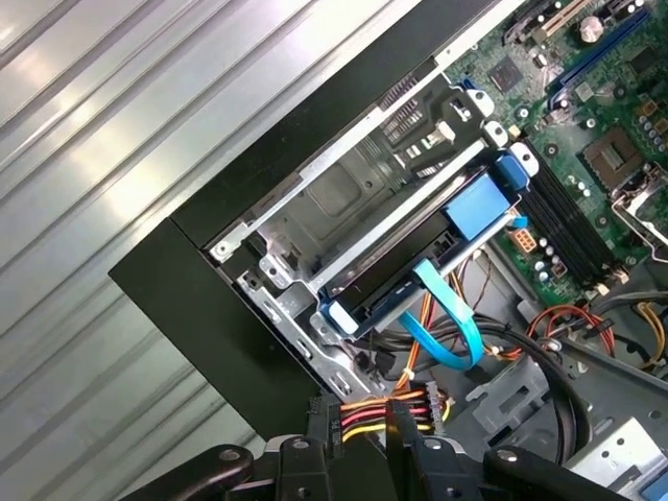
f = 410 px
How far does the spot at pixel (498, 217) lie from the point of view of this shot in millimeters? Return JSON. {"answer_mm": 206}
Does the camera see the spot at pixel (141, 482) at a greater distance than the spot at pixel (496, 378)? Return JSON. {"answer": true}
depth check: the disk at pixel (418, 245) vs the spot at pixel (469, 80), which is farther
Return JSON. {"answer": "spot at pixel (469, 80)"}
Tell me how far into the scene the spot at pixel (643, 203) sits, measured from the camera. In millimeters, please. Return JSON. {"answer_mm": 350}
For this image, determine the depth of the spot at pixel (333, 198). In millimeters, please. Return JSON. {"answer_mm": 346}
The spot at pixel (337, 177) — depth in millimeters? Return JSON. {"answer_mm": 345}
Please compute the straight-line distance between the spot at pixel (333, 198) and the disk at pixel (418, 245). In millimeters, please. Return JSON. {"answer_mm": 158}
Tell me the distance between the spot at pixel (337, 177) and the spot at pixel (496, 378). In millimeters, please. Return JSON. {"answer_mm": 200}
